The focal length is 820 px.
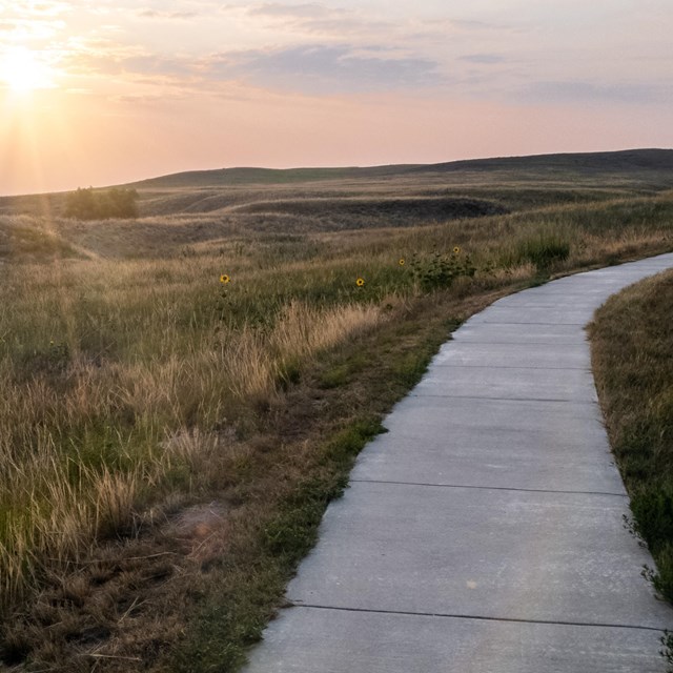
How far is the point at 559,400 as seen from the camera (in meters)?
6.76

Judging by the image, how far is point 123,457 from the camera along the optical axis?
576 cm

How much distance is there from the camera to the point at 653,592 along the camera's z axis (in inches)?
145

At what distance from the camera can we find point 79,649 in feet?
11.4

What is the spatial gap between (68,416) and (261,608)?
4.12 metres

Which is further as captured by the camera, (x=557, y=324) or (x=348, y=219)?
(x=348, y=219)

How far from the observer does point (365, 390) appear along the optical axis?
722cm

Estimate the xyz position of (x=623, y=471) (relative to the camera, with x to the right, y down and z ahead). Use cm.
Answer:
(180, 85, 518)

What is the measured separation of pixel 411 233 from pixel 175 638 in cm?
2518

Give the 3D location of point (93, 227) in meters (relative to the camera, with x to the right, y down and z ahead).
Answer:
(-12.19, -5.45, 41.28)

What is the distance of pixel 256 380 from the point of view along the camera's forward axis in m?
7.45

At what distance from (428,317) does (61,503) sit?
22.6ft

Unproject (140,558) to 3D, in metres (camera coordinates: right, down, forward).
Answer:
(-1.01, 1.15, 4.25)

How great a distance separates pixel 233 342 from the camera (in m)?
9.68

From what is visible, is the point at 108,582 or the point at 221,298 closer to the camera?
the point at 108,582

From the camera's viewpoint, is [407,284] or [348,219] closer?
[407,284]

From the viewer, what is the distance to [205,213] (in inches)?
2308

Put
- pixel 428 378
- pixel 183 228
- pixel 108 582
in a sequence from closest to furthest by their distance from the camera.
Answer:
1. pixel 108 582
2. pixel 428 378
3. pixel 183 228

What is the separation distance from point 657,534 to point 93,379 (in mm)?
6098

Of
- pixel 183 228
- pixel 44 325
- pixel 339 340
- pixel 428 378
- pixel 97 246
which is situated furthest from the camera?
pixel 183 228

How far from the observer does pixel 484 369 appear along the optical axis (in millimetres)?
7785

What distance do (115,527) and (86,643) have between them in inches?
47.7

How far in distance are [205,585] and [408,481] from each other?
1602mm
